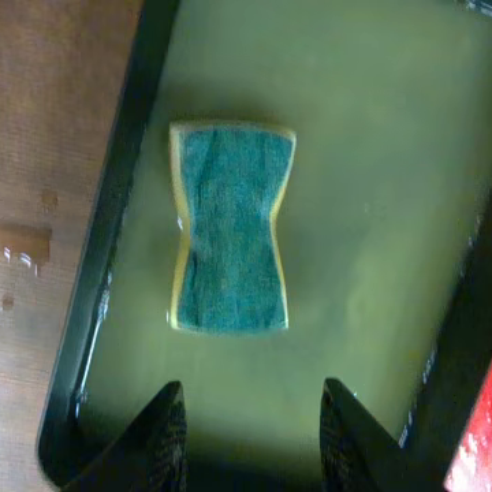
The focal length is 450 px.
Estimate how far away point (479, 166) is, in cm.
22.5
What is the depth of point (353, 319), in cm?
23.2
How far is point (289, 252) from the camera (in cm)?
22.2
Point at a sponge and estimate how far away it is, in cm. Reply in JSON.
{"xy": [230, 156], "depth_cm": 18.4}
